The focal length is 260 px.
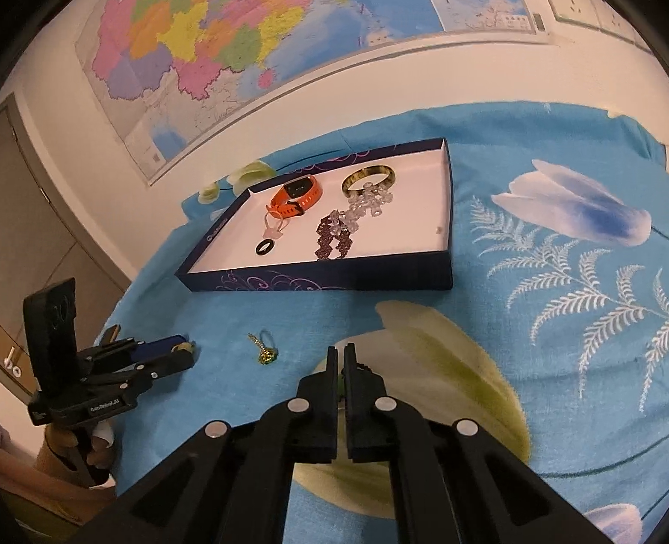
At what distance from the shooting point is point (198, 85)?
0.352 m

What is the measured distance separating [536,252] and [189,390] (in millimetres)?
287

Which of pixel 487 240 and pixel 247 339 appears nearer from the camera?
pixel 487 240

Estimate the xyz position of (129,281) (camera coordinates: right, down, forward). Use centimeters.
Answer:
(-110.8, 2.9, 110.2)

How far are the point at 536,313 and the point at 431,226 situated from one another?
0.108 meters

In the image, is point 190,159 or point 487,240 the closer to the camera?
point 487,240

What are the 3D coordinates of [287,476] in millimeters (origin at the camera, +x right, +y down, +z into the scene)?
(-13, 53, 53)

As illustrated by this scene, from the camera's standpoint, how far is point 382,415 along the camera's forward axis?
71 mm

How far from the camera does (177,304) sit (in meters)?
0.292

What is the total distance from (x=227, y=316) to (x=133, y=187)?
74.1cm

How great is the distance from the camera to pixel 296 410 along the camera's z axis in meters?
0.073

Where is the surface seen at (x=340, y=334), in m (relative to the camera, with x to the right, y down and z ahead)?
(0.004, 0.040, 0.162)

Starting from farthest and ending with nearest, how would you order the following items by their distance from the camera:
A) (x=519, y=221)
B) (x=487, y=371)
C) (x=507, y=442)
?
(x=519, y=221), (x=487, y=371), (x=507, y=442)

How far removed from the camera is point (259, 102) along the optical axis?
36.7 cm

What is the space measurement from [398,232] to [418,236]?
1.8 centimetres

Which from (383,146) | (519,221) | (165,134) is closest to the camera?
(519,221)

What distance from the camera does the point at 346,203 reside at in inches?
10.76

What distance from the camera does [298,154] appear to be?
40.8 centimetres

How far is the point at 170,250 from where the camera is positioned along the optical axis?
0.456 metres

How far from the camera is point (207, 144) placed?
45.8 cm

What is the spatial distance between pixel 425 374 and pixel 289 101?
42.3 cm

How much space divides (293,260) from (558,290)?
213 mm

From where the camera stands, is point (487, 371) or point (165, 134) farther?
point (165, 134)
